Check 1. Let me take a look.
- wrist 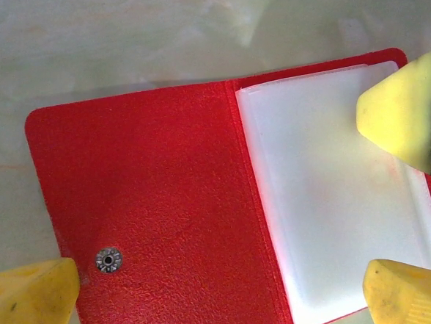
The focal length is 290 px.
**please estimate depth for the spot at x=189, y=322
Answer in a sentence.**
It's 10.9 cm away.

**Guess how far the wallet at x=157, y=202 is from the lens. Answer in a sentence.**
It's roughly 11.0 cm from the lens.

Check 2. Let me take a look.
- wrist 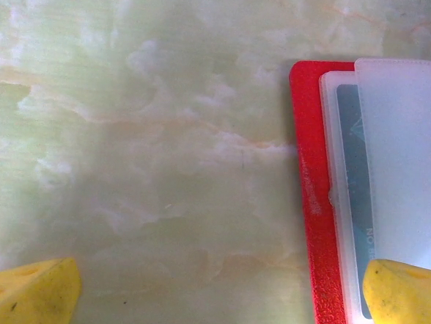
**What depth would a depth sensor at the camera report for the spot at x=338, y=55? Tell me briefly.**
Maybe 12.5 cm.

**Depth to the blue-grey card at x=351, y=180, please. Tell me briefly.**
Somewhere near 10.6 cm.

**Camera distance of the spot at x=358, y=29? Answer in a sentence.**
It's roughly 12.8 cm from the lens.

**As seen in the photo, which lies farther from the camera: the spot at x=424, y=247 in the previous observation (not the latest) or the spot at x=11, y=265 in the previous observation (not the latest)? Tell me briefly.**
the spot at x=424, y=247 in the previous observation (not the latest)

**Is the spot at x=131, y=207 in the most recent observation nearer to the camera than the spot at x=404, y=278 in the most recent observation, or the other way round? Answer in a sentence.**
The spot at x=404, y=278 in the most recent observation is nearer the lens.

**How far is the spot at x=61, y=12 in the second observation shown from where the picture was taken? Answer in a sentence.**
The spot at x=61, y=12 in the second observation shown sits about 10.7 cm away.

